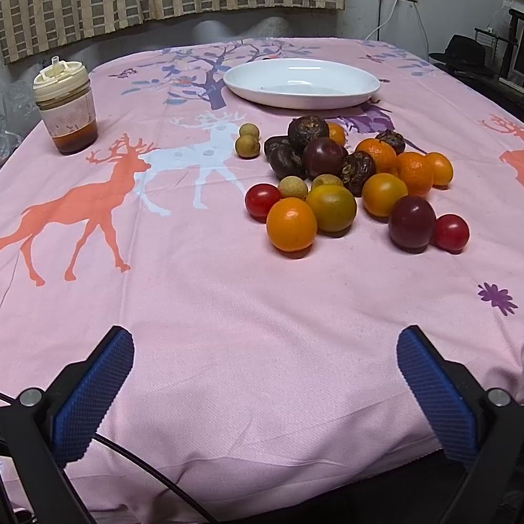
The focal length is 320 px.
Query: Depth estimate for the jar, please.
A. 32.3 cm
B. 63.9 cm
Result: A
Query: Depth estimate for the orange fruit located at column 290, row 222, please.
A. 22.5 cm
B. 12.8 cm
C. 7.3 cm
Result: A
Query: Depth estimate for the pink deer-print cloth, please.
A. 15.3 cm
B. 9.0 cm
C. 5.3 cm
Result: A
